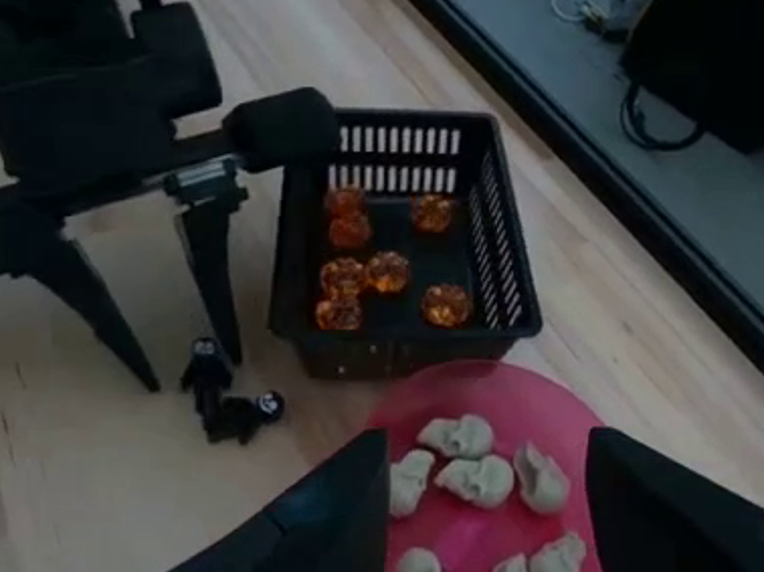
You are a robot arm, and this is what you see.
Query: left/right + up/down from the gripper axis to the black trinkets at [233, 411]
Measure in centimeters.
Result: Left: 9.2 cm, down: 7.1 cm
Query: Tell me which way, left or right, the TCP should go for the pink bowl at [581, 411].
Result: Right
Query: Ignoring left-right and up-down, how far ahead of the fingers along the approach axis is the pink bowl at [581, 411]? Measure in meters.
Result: 0.164 m
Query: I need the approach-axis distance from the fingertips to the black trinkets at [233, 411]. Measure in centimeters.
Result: 15.8 cm
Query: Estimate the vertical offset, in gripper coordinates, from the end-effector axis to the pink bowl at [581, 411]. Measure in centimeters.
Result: Down: 7.4 cm
